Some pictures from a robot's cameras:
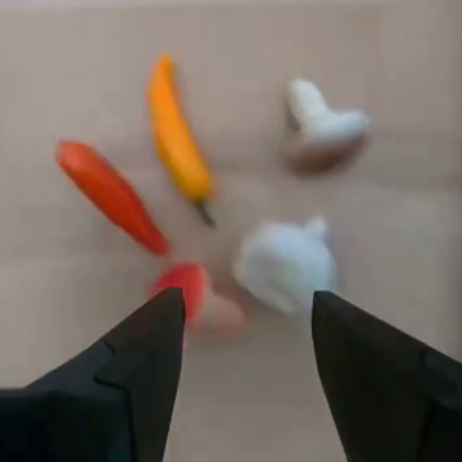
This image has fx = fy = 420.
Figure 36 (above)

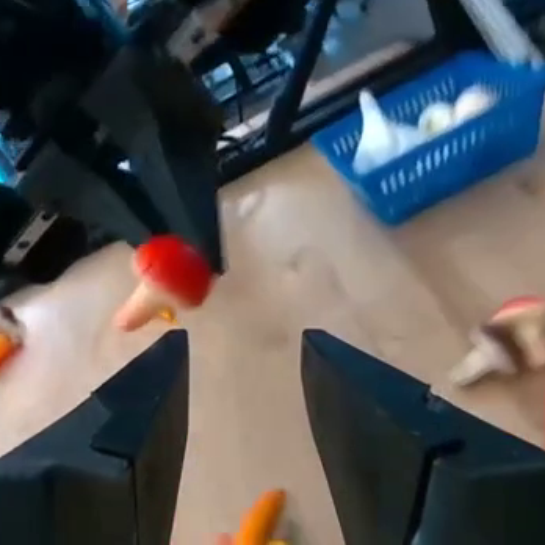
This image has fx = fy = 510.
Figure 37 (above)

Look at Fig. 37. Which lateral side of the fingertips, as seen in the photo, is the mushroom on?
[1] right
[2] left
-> [2] left
